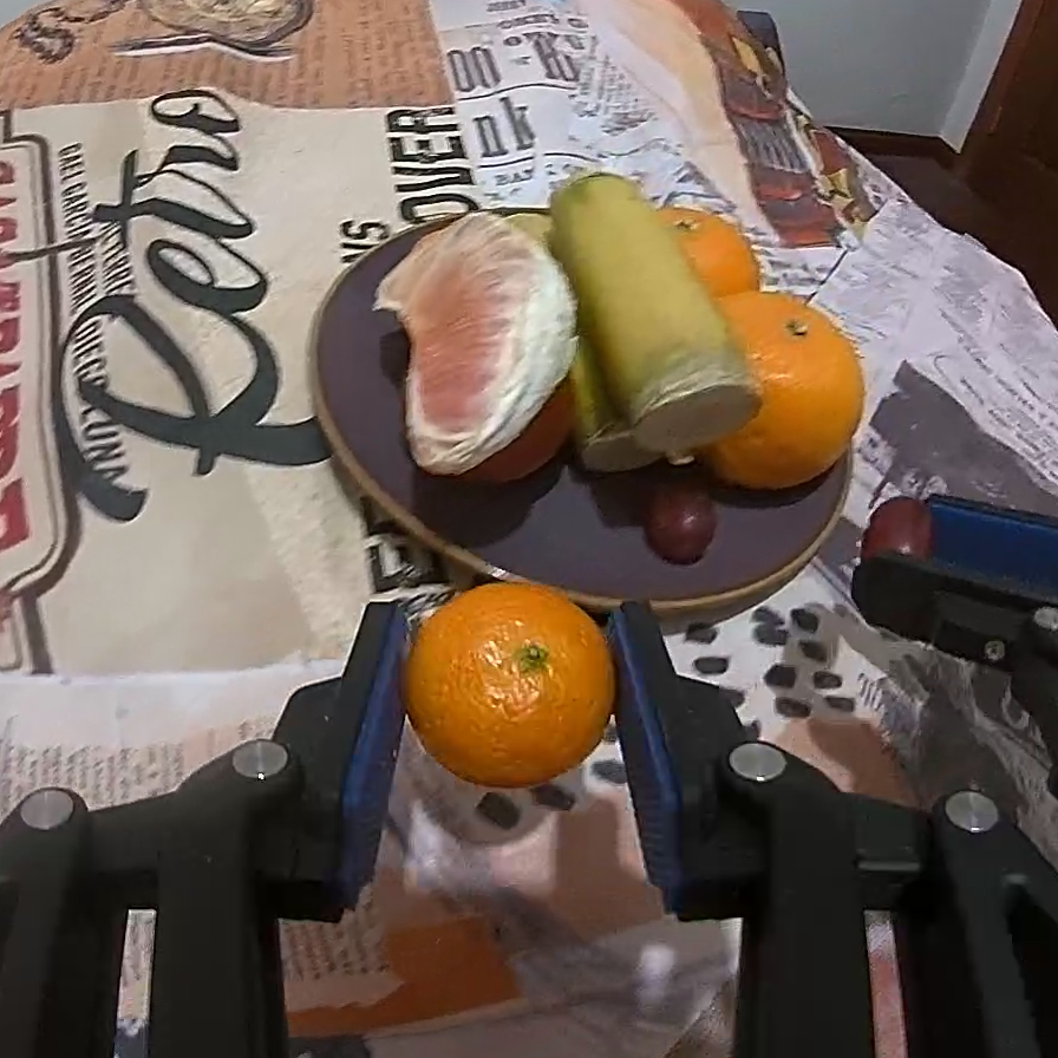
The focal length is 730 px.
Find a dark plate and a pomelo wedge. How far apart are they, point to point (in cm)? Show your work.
Dark plate: at (465, 523), depth ≈ 20.3 cm
Pomelo wedge: at (483, 340), depth ≈ 17.4 cm
Gap across the image ≈ 4.8 cm
Depth gap = 20.3 - 17.4 = 2.9 cm
Straight-line distance = sqrt(gap across the image^2 + depth gap^2) = sqrt(4.8^2 + 2.9^2) = 5.6 cm
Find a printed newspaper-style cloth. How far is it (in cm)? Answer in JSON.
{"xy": [76, 340], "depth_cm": 24.2}
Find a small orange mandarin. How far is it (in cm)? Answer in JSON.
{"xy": [509, 697], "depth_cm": 9.9}
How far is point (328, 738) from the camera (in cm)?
8.3
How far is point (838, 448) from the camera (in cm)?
21.7
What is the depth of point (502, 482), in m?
0.22
